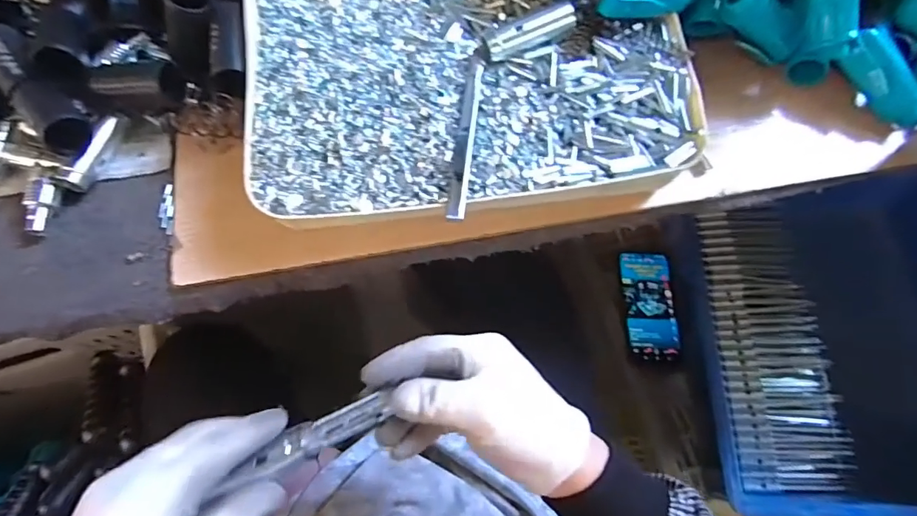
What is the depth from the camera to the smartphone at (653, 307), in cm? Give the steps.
Opposite edges: (641, 252), (657, 361)
Physical size parallel to the image plane ~ 15.5 cm
Size in the image = sqrt((657 - 641)**2 + (361 - 252)**2) = 110 px
Focal length ~ 470 px
Depth = focal length * physical size / size in the image = 470 * 15.5 / 110 = 66.2 cm
